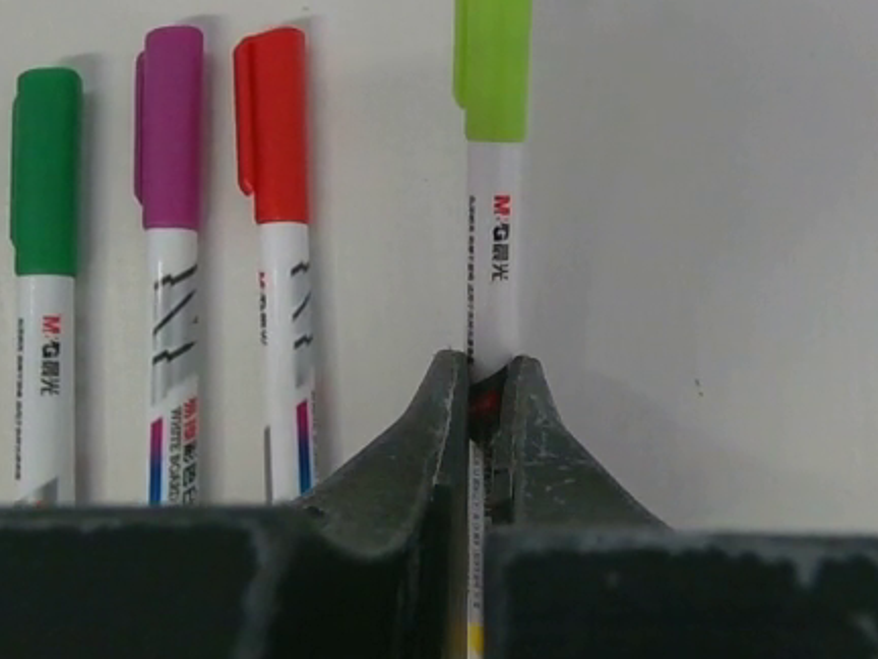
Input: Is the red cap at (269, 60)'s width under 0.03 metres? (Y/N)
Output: Y
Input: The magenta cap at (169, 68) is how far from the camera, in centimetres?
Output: I'd say 16.3 centimetres.
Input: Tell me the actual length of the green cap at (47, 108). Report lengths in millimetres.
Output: Around 42 millimetres, longest side.
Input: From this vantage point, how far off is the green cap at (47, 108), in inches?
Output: Maybe 6.2 inches.
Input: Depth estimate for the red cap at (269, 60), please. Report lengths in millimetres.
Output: Estimated at 164 millimetres.
